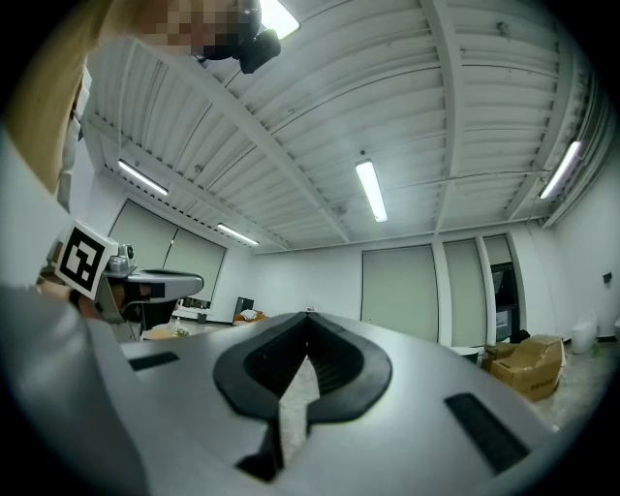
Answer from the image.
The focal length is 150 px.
Is the spot at (430,172) more in the foreground than the spot at (299,375)? Yes or no?
Answer: Yes.
Is the spot at (386,284) more in the foreground than the spot at (230,305)? Yes or no?
Answer: Yes.
Is the spot at (287,303) more in the foreground than the spot at (303,121)? Yes or no?
Answer: No.
If I'm looking through this camera, how far away is the spot at (174,252)? Round it. Reply in plain English.
Answer: In camera coordinates, the spot at (174,252) has a depth of 3.4 m.
